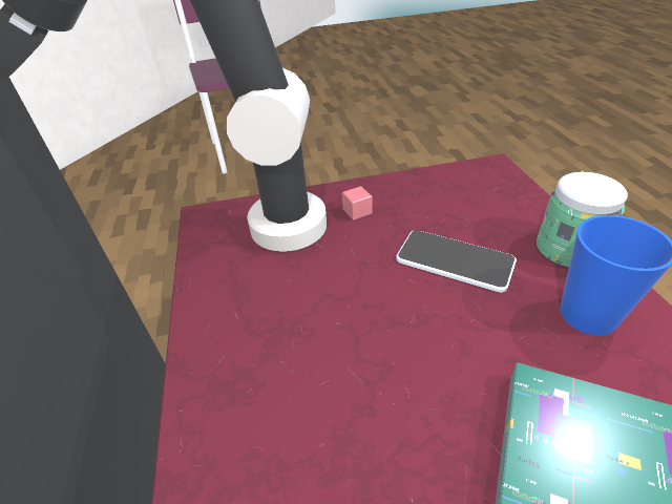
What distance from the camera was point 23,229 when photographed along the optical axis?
20.55 inches

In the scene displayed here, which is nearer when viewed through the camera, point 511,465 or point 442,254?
point 511,465

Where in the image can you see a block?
(357,203)

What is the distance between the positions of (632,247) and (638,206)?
173.1 centimetres

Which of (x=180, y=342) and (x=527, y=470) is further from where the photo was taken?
(x=180, y=342)

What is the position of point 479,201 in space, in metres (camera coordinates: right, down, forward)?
(0.227, -0.081, 0.678)

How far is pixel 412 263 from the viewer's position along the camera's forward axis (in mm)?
568

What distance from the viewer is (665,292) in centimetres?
148.2

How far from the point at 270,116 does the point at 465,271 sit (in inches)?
12.09

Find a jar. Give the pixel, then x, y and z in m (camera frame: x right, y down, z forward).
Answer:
(575, 208), at (0.282, -0.051, 0.503)

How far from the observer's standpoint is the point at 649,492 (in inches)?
12.93

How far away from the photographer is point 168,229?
1.924 meters

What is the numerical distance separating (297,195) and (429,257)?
0.648 ft

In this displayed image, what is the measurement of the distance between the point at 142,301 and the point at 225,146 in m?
1.227

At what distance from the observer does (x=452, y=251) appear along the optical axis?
57.9 centimetres

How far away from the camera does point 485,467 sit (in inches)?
14.76

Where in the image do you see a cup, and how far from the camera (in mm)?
(607,282), 416 mm

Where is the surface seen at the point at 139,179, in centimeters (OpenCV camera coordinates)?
(-105.1, -39.0, 228.1)

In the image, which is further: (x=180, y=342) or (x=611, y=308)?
(x=180, y=342)

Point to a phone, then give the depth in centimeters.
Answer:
[458,260], 56.4 centimeters

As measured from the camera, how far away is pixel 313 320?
51.2 cm
